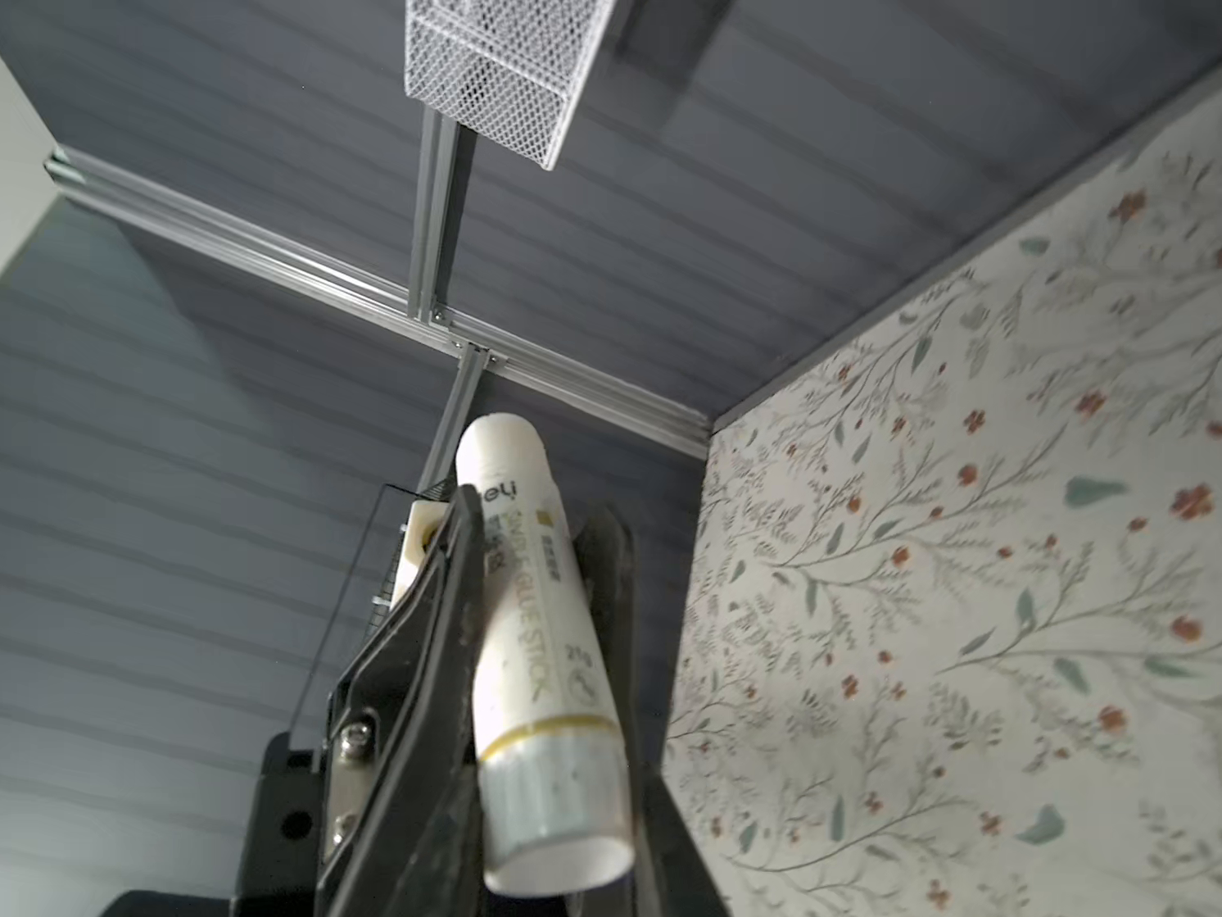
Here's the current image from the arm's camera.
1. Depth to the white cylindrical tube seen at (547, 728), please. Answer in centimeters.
Depth: 8.4 cm.
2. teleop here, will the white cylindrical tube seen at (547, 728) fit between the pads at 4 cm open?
Yes
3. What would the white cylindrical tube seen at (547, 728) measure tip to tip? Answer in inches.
Somewhere around 3.8 in.
